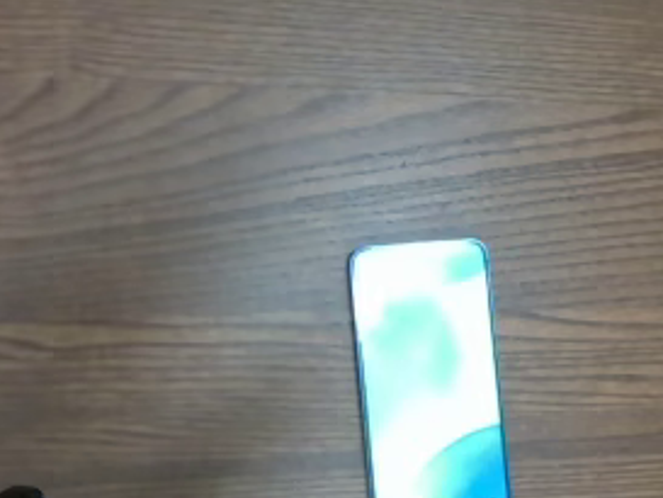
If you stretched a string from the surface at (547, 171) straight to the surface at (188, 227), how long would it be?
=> ~20.1 cm
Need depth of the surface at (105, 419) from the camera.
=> ~40.5 cm
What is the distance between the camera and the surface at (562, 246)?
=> ~44.1 cm
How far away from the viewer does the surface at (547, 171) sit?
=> ~44.5 cm
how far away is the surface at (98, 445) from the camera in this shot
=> ~40.4 cm
